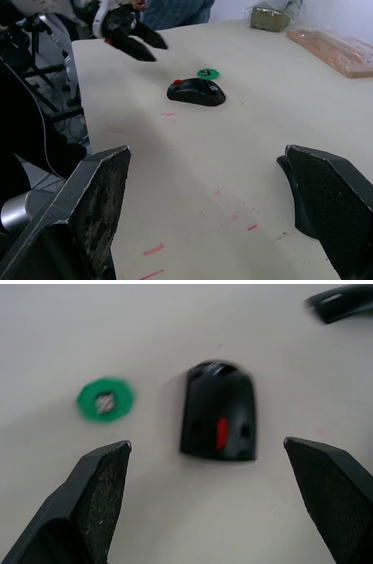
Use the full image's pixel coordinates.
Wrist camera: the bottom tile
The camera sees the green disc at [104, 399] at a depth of 19.6 cm.
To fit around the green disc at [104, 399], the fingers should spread 4.6 cm.
